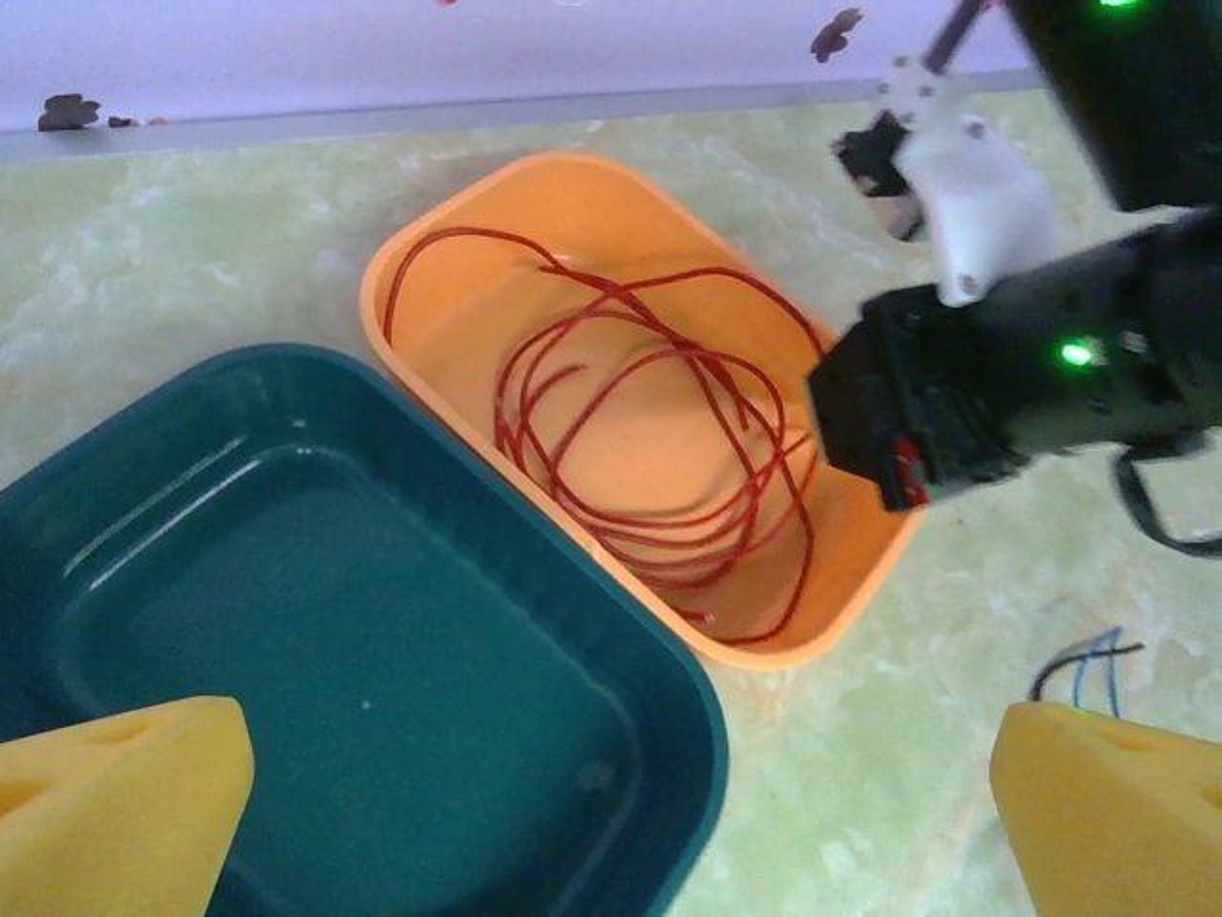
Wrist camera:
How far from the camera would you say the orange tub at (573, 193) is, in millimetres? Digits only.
374
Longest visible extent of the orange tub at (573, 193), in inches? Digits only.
9.6
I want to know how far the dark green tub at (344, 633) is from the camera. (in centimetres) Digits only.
30.1
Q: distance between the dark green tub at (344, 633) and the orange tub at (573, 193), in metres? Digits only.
0.232
